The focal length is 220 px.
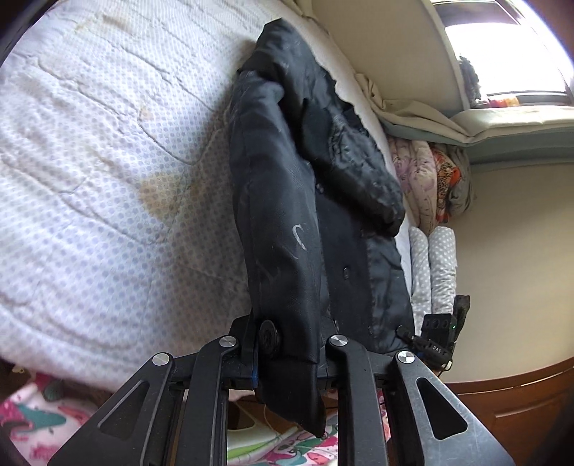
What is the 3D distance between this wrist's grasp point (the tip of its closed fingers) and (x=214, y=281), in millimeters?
70

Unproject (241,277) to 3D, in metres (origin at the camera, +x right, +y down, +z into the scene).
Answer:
(-0.035, 0.031, 0.197)

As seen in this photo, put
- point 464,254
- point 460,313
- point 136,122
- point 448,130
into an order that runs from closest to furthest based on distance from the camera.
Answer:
1. point 136,122
2. point 460,313
3. point 448,130
4. point 464,254

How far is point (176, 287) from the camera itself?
0.15 metres

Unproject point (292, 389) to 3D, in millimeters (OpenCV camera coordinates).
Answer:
(5, 57, 73)

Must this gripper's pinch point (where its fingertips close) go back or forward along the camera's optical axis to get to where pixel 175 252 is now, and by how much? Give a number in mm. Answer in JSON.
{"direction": "forward", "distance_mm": 21}

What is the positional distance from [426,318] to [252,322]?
1.604 feet

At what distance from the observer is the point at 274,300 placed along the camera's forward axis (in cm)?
9.1

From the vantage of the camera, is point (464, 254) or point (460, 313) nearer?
point (460, 313)

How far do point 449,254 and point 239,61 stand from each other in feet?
3.16

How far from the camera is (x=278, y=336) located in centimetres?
8.0

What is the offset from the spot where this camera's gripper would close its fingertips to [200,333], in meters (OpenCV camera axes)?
(-0.062, 0.035, 0.024)

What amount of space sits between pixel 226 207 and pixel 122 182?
9.6cm

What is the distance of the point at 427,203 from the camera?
89.7 centimetres

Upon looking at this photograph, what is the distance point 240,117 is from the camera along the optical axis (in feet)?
0.53

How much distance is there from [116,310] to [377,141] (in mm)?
876

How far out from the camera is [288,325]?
0.08 metres

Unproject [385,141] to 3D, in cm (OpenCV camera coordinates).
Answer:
(48.4, -47.3, 85.4)

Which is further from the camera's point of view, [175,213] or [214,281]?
[214,281]

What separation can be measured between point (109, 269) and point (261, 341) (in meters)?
0.11

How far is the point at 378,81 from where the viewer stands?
31.71 inches

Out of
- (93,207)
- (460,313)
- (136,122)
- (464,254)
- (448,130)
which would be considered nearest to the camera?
(93,207)

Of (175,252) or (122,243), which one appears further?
(175,252)

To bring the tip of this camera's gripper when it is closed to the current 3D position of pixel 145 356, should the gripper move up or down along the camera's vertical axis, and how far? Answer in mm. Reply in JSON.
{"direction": "down", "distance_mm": 41}

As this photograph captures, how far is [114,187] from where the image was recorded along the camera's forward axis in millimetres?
115

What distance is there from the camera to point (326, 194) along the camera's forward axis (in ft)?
0.94

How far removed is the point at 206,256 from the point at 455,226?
1.39m
